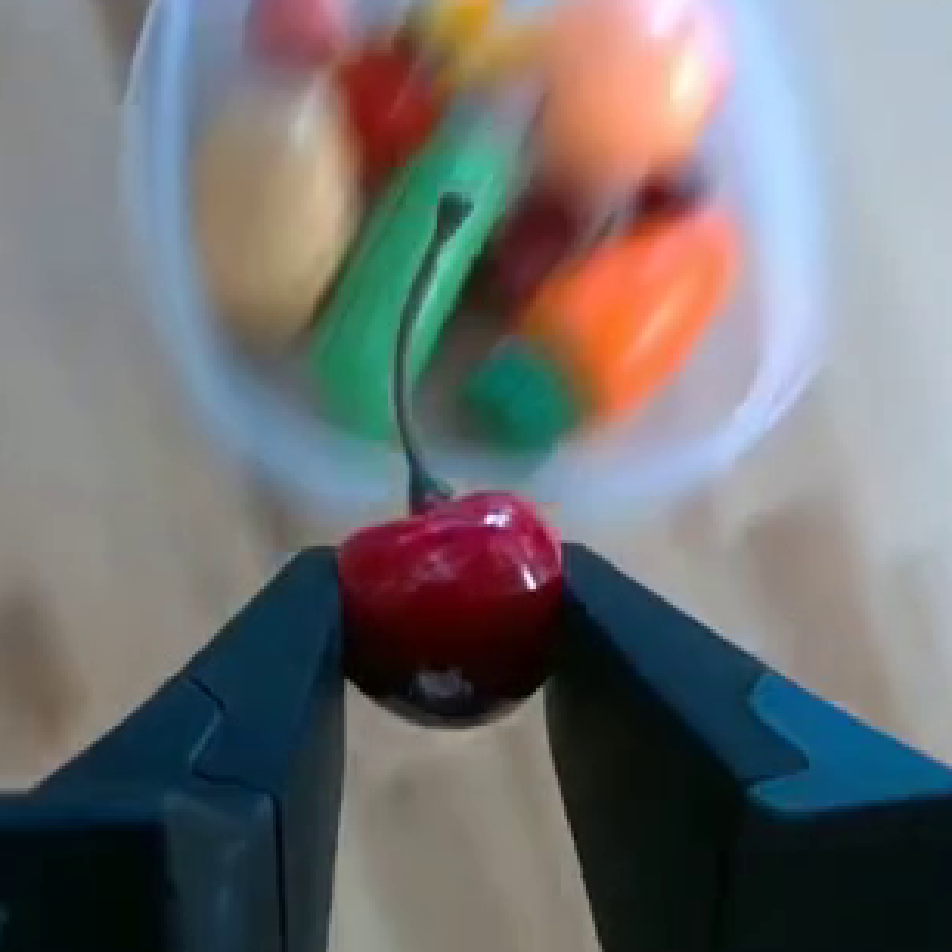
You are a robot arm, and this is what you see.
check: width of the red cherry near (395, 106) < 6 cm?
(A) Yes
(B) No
A

